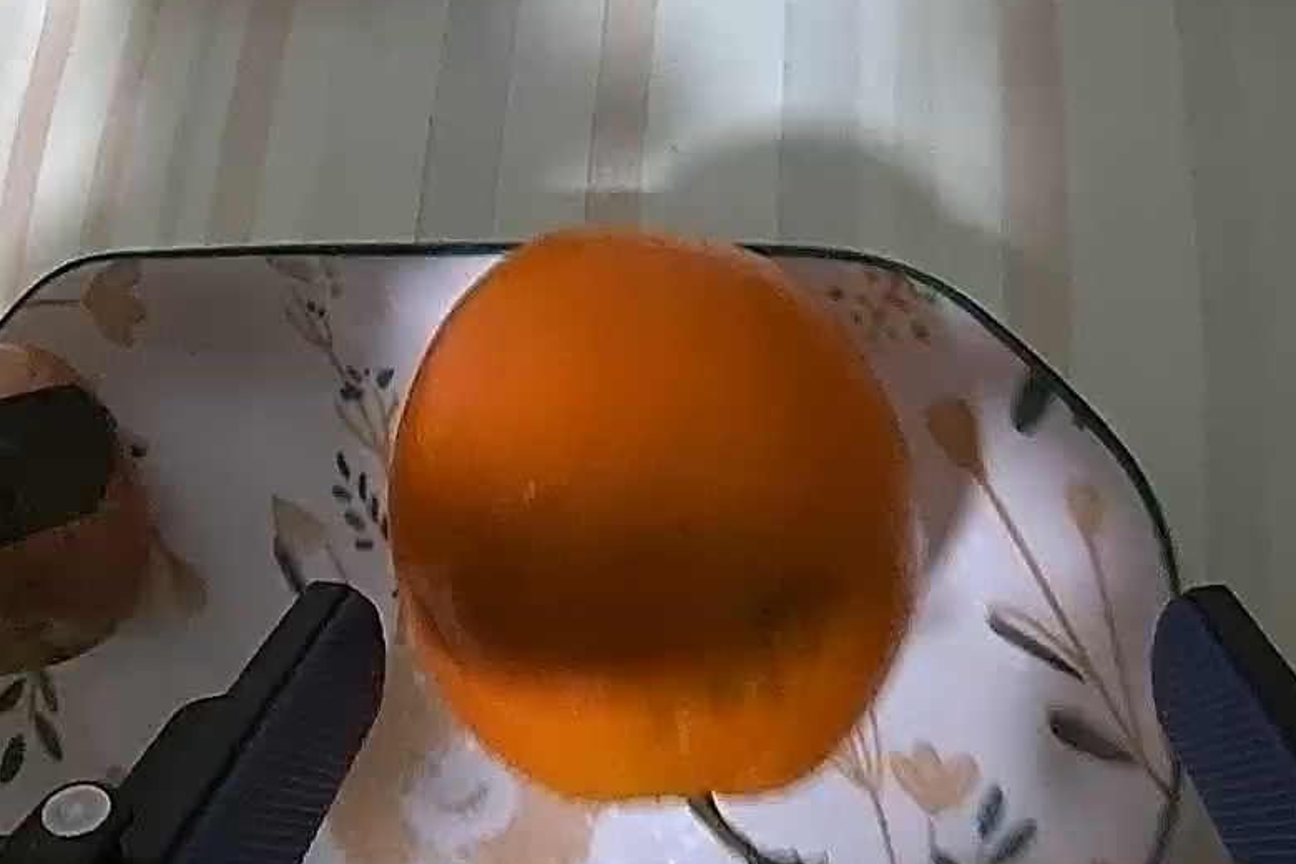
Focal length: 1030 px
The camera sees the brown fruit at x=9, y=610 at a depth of 5.8 inches.
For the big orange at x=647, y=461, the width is 2.6 inches.
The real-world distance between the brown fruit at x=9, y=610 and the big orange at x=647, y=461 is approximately 5.3 inches.
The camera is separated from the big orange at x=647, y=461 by 4.5 inches.
